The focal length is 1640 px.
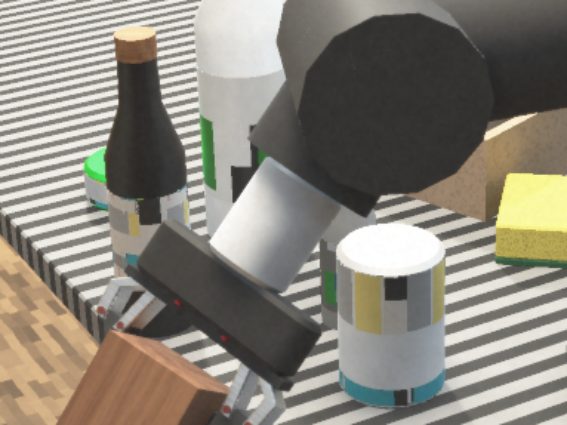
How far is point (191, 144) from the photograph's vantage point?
1.563 metres

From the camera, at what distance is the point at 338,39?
0.808 metres

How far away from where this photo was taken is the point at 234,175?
133.6cm

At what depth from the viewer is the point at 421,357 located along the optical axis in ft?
3.655

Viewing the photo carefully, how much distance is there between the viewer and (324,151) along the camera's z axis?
2.735ft

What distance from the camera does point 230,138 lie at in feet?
4.338

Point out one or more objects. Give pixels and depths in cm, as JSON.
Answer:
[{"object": "cube", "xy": [142, 412], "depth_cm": 85.7}, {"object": "bottle", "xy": [234, 51], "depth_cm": 128.8}, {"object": "sponge", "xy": [541, 221], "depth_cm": 130.6}]

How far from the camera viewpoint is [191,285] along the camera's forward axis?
0.878 metres

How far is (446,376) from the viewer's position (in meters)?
1.167
